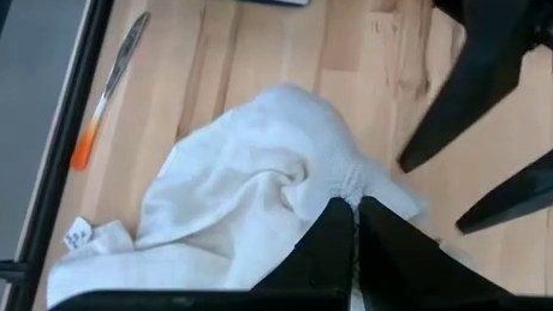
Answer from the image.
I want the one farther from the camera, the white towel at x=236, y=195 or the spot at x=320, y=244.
The white towel at x=236, y=195

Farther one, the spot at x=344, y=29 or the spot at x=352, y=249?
The spot at x=344, y=29

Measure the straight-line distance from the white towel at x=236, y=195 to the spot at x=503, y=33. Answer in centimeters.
33.7cm

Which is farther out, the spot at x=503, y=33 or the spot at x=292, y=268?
The spot at x=503, y=33

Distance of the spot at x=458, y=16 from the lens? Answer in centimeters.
20.5cm

